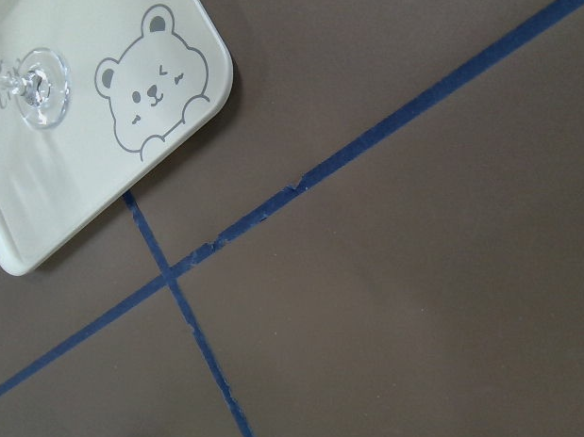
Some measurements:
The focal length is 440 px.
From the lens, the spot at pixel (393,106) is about 26 cm away.
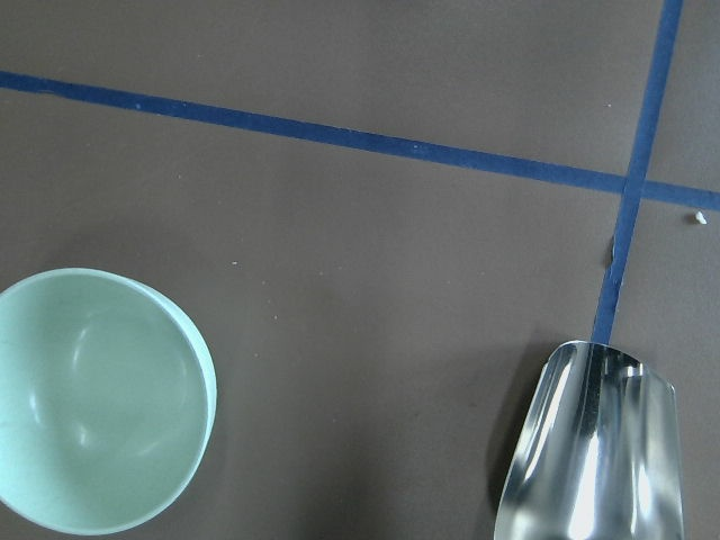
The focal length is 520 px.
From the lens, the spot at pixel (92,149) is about 31 cm away.
